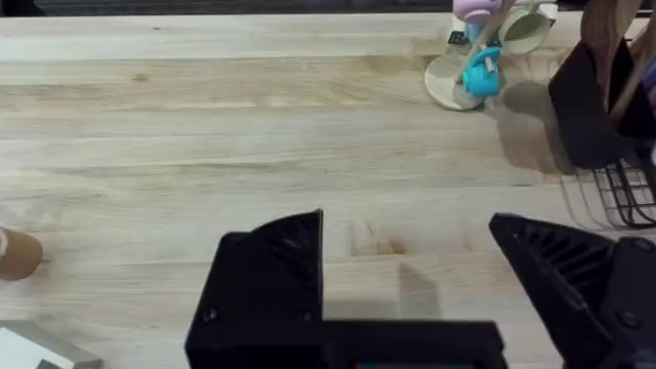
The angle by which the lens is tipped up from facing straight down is 21°.
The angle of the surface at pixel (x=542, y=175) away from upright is 90°.
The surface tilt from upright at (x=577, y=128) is 8°.
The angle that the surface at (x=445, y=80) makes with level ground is 2°.
